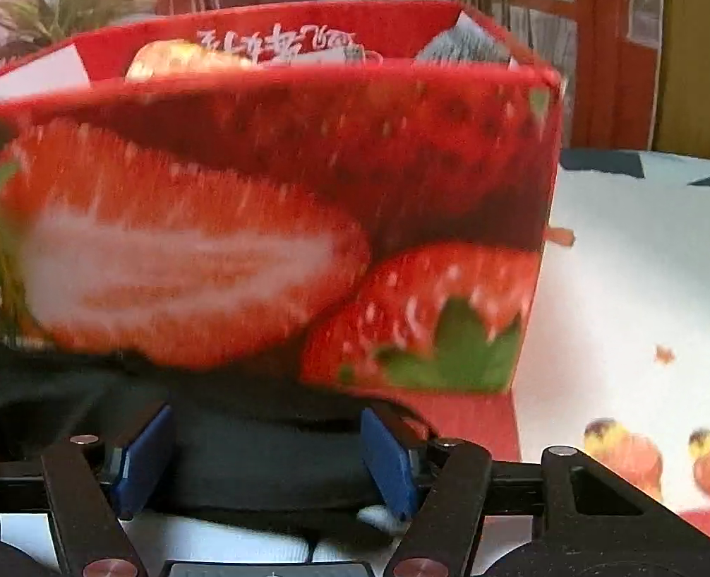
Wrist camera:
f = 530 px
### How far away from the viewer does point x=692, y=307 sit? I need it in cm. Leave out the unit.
25.4

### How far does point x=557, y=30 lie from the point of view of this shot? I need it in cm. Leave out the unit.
49.4

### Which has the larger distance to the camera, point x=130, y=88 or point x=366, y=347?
point x=366, y=347

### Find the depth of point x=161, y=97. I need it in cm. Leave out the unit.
14.9

